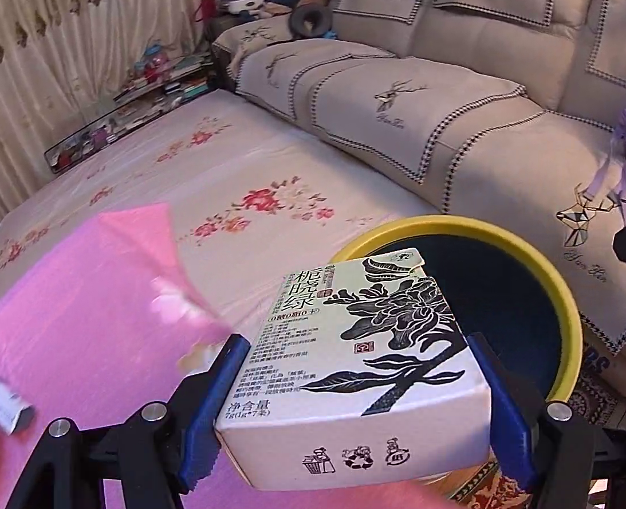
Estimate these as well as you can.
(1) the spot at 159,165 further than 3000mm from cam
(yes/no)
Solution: No.
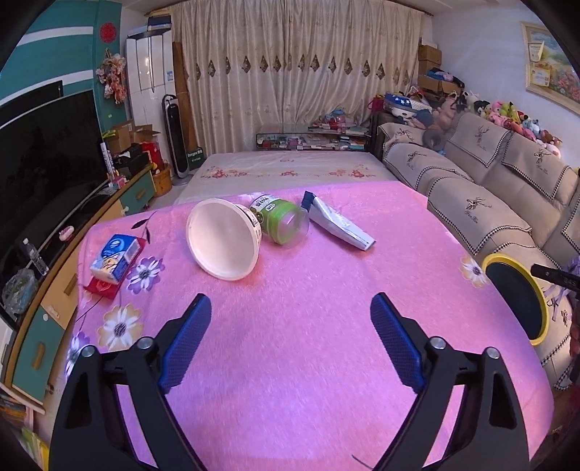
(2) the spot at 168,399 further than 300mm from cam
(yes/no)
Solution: No.
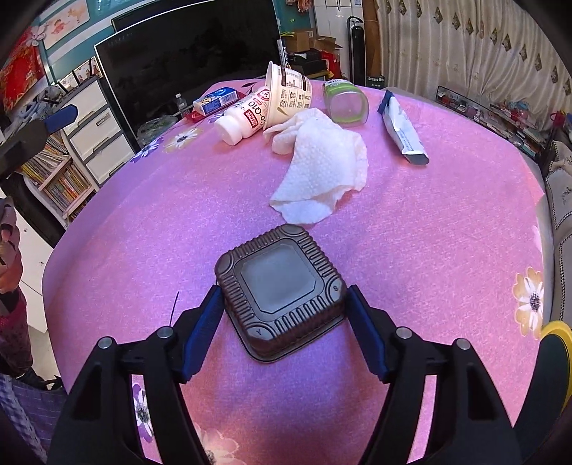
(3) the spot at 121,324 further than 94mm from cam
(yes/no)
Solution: Yes.
